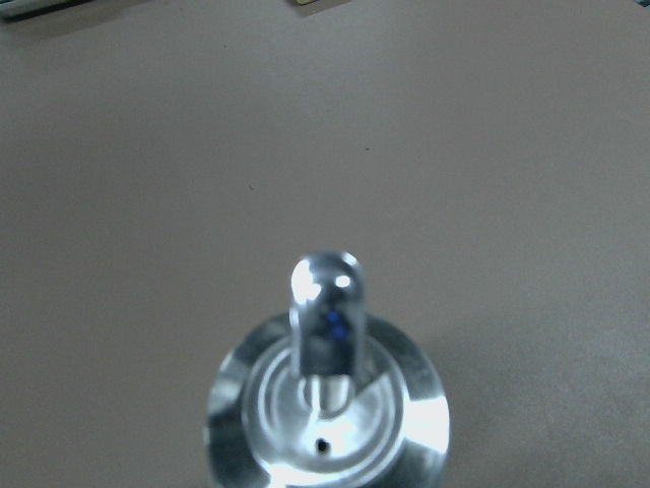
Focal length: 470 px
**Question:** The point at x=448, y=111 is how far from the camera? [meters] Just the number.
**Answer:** 0.387

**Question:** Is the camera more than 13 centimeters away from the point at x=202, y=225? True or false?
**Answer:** True

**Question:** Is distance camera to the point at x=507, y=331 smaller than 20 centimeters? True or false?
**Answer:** False

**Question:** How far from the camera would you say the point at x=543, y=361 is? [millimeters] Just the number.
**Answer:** 270

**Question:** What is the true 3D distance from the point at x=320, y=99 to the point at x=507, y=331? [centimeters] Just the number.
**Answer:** 23.9

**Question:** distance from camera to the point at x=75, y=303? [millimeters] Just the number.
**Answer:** 294

